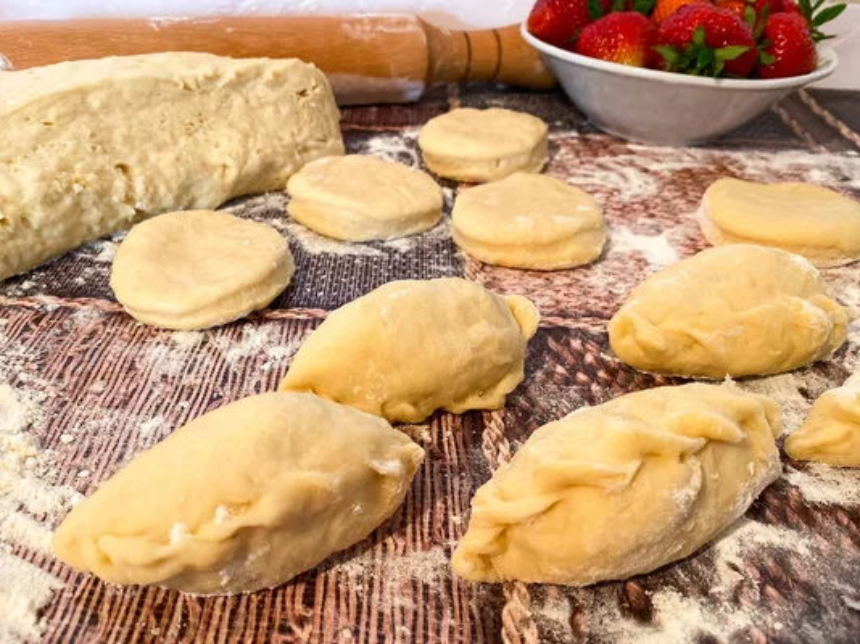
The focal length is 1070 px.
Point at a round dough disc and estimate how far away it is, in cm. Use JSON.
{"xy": [198, 269], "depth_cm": 38.4}
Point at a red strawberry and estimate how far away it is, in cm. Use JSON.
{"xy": [619, 39], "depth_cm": 47.4}
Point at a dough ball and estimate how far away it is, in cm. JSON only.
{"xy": [243, 496], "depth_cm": 28.7}
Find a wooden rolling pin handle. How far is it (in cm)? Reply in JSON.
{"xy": [485, 57], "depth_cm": 55.0}
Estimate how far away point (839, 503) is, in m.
0.323
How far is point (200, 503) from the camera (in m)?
0.285
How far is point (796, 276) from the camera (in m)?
0.362
